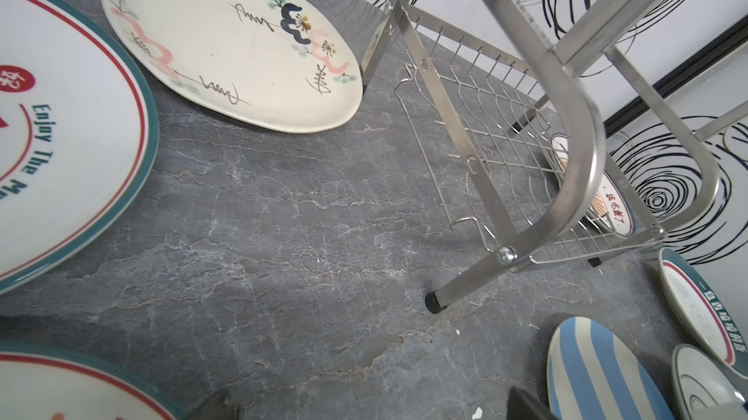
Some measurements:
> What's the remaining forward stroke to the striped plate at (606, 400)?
12.5 cm
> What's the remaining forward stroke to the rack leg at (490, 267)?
9.2 cm
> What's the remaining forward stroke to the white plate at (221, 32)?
23.7 cm
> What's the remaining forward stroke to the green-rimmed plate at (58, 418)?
0.9 cm
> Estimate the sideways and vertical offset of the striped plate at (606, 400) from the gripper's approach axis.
right by 23.3 cm, down by 17.8 cm
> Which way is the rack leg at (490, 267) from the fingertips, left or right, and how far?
right by 7.5 cm
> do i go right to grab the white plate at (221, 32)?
no
